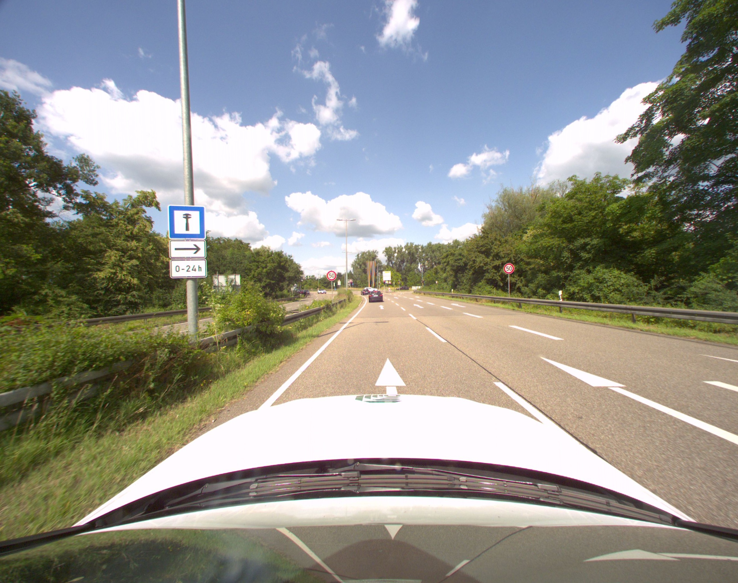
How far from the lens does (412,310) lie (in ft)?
62.6

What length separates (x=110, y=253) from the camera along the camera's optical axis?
72.3 feet

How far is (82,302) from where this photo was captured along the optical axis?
20877 mm

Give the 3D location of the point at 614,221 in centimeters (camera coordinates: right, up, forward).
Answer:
(1485, 418, 1705)

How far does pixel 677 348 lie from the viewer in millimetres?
6821

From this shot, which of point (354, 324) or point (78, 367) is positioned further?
point (354, 324)

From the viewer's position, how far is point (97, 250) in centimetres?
2215

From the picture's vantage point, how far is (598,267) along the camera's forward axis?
16.7m

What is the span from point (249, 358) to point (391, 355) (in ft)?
10.2

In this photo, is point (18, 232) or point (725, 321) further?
point (18, 232)

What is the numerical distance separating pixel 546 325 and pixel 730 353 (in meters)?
4.93

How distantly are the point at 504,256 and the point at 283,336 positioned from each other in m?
29.0

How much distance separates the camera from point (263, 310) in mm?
6793

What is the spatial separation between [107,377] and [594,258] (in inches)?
887

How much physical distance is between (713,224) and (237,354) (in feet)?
60.8

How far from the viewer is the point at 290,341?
25.9 feet

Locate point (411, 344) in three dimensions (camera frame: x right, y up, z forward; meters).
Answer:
(1.03, -1.49, 7.66)

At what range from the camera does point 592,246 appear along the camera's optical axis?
16.9 meters

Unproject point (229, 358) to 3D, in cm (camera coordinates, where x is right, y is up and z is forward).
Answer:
(-273, -128, 522)

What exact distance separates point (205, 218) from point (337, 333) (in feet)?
18.9

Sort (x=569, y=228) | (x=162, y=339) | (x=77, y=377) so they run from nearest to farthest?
(x=77, y=377) < (x=162, y=339) < (x=569, y=228)

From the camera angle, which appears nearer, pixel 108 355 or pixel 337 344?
pixel 108 355

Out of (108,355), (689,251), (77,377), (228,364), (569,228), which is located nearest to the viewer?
(77,377)
